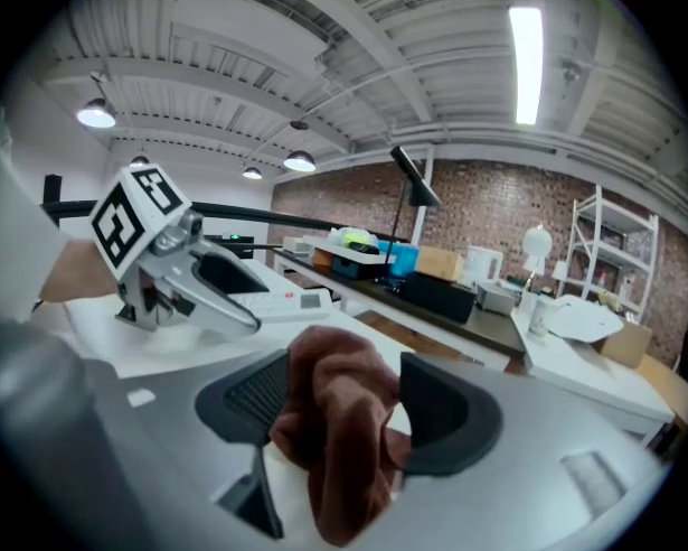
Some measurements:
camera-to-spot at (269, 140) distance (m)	2.89
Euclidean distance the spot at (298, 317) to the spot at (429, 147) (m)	3.06
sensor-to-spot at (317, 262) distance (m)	0.76
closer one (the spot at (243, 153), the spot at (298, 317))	spot at (298, 317)
